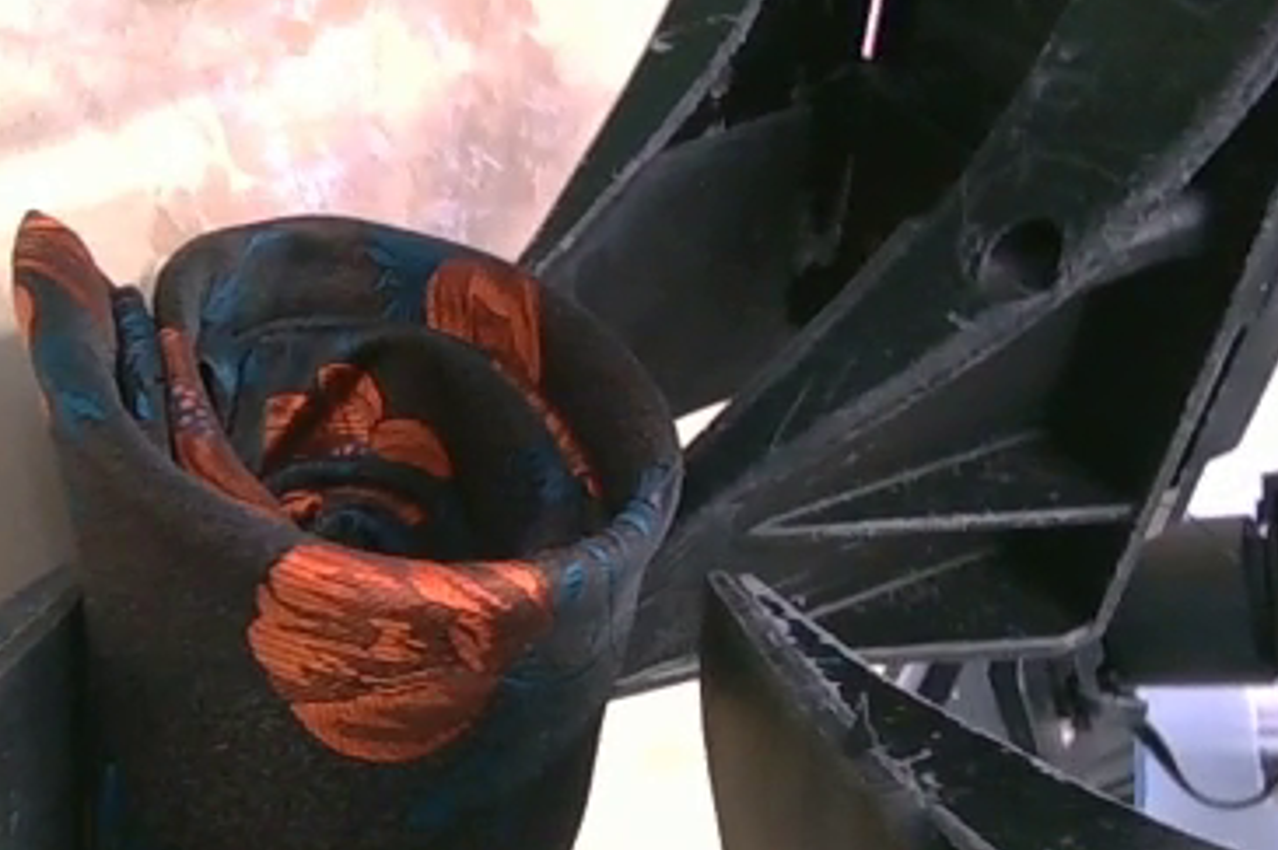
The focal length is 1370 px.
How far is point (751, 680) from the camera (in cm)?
11.9
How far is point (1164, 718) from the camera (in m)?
0.578
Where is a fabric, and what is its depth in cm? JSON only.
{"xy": [372, 477], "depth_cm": 14.7}
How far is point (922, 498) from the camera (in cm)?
16.6
